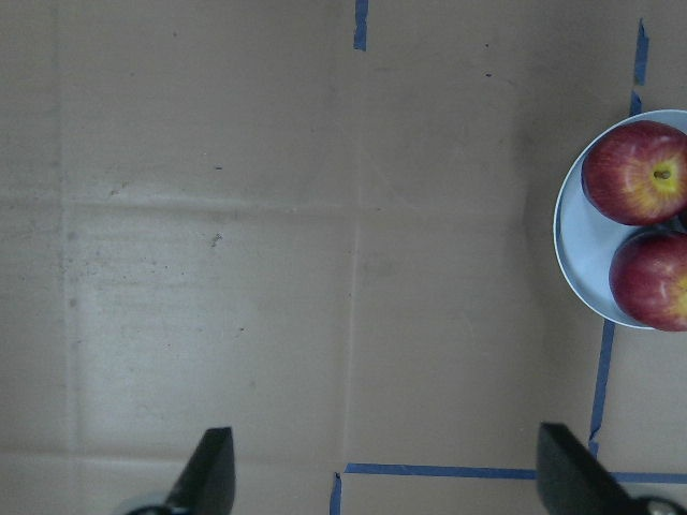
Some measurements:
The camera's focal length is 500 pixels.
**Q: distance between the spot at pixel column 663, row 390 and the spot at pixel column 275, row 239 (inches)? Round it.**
15 inches

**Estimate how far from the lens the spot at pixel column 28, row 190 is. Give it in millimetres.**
422 millimetres

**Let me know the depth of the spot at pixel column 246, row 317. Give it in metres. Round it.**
0.44 metres

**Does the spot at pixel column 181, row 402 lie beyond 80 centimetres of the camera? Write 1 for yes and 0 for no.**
0

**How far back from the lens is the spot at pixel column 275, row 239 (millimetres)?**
432 millimetres

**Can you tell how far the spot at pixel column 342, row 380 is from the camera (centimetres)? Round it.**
45 centimetres

